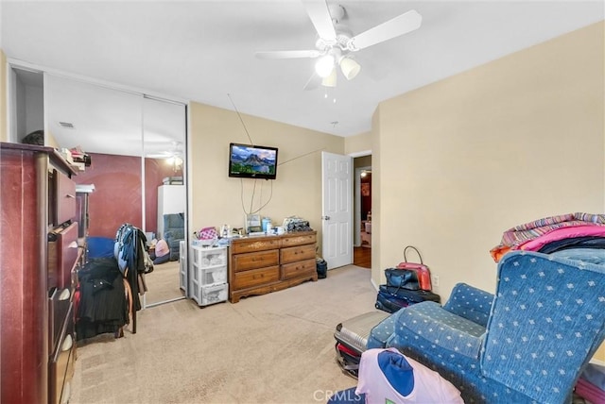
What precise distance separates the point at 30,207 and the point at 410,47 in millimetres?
2597

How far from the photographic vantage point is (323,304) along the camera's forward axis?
9.77 feet

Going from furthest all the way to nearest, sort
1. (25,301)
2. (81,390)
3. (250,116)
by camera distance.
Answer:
(250,116) → (81,390) → (25,301)

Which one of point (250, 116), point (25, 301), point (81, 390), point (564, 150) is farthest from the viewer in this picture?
point (250, 116)

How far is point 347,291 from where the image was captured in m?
3.41

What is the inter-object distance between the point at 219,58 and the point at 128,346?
2.65 metres

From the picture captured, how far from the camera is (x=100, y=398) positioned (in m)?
1.57

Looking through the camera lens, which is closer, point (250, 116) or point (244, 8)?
point (244, 8)

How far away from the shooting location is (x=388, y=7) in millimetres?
1636

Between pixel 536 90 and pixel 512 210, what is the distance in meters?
1.04

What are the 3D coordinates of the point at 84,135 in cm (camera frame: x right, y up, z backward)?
(-229, 70, -261)

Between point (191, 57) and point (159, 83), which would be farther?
point (159, 83)

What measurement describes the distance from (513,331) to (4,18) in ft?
11.3

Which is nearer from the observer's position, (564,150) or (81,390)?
(81,390)

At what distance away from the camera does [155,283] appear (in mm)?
3166

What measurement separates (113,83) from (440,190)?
374 cm

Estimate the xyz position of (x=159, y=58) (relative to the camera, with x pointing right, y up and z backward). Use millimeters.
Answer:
(-1285, 1294, -2230)

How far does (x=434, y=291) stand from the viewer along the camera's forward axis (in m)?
2.76

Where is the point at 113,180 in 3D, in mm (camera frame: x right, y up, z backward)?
(-2113, 238, -2785)

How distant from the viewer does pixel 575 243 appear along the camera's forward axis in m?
1.06

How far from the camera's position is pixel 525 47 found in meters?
2.11

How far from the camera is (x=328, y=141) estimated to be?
4.73 m

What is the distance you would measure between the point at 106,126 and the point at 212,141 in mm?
1127
